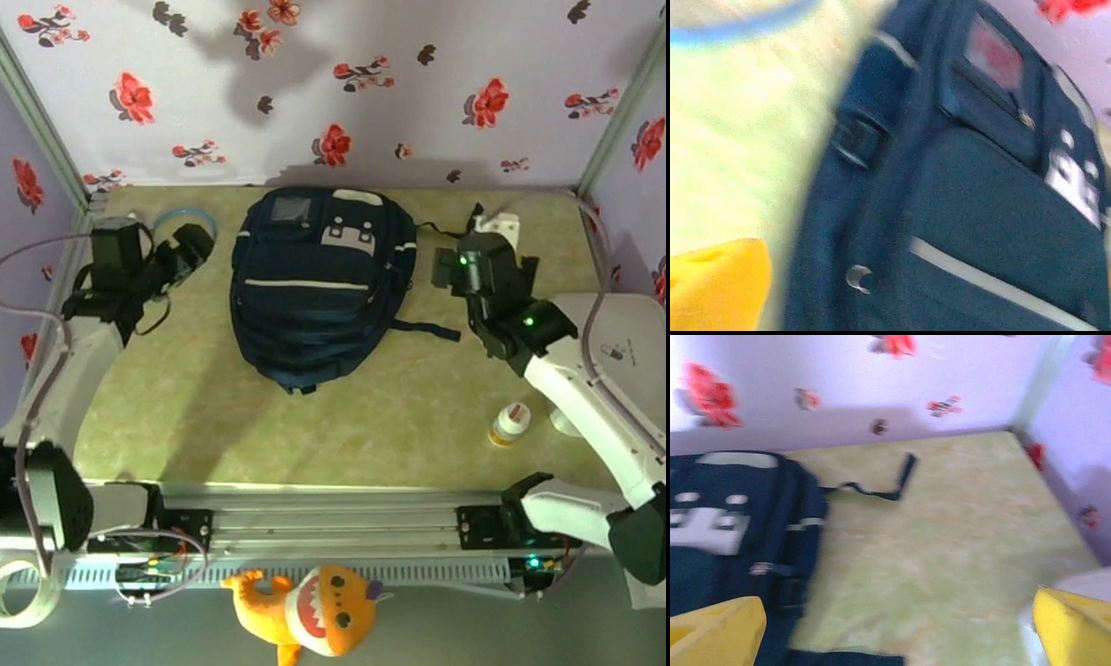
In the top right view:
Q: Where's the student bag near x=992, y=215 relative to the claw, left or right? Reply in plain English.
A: The student bag near x=992, y=215? right.
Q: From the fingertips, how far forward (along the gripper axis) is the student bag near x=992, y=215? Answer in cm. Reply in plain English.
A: Roughly 14.9 cm.
